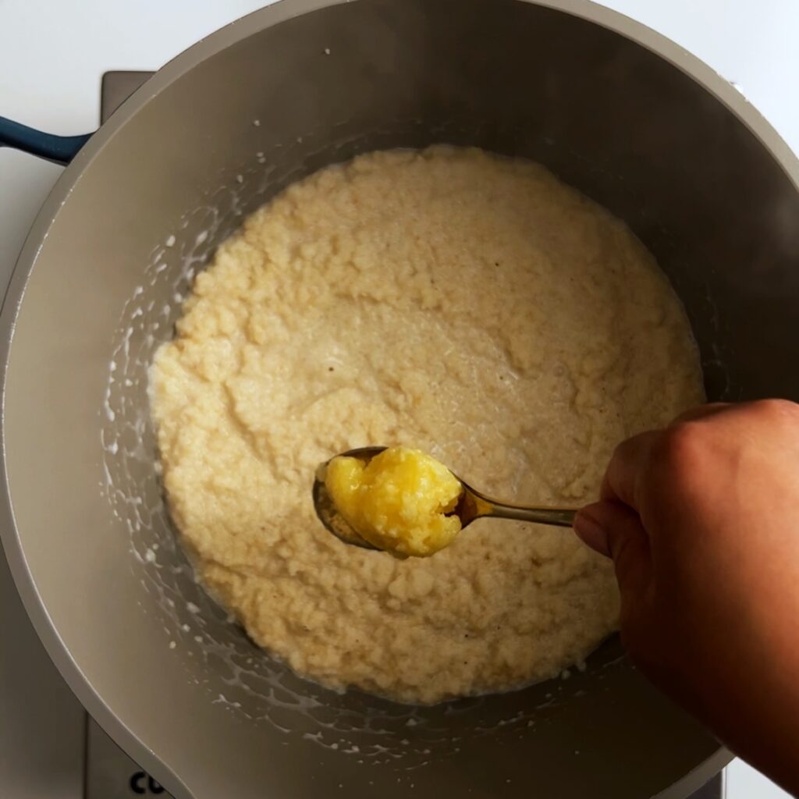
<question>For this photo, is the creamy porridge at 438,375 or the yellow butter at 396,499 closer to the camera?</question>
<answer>The yellow butter.</answer>
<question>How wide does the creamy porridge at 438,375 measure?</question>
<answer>201 mm.</answer>
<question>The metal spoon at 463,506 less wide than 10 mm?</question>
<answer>No.</answer>
